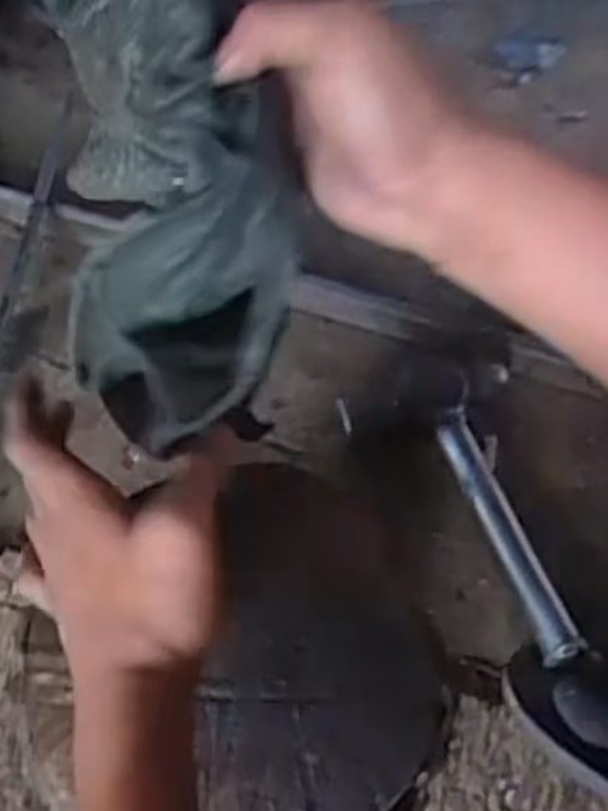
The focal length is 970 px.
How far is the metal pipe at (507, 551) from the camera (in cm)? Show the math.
Edges: (441, 420), (569, 664)
Physical span ≈ 18.8 cm
Span in pixels = √((569 - 441)² + (664 - 420)²) = 276 px
Depth = focal length × physical span / span in pixels = 970 × 18.8 / 276 = 66.1 cm
